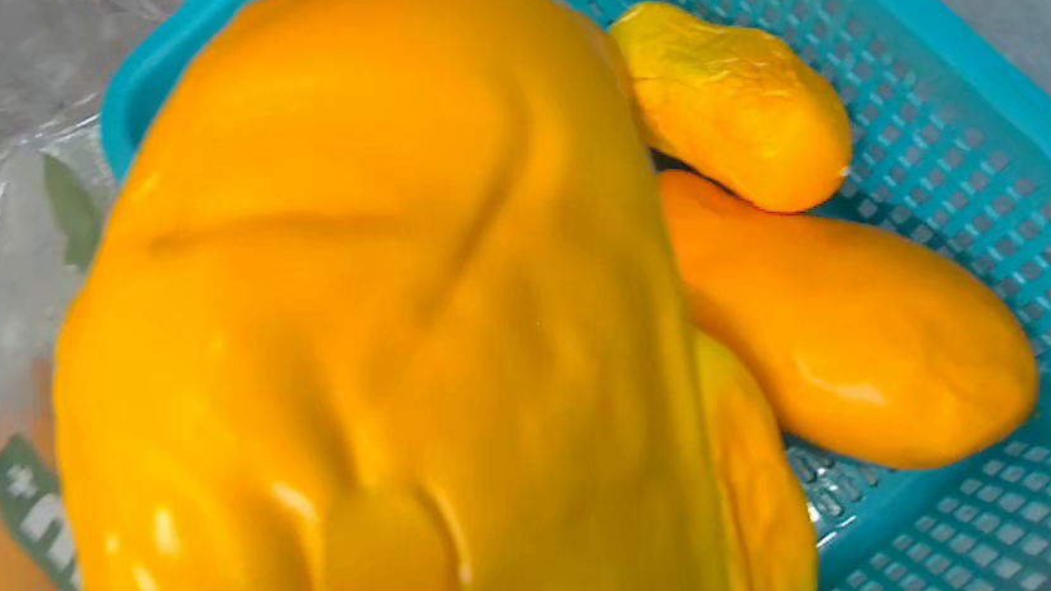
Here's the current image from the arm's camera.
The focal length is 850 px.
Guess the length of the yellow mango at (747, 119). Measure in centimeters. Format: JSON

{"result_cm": 10.8}

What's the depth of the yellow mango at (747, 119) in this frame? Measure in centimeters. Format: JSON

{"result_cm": 31.5}

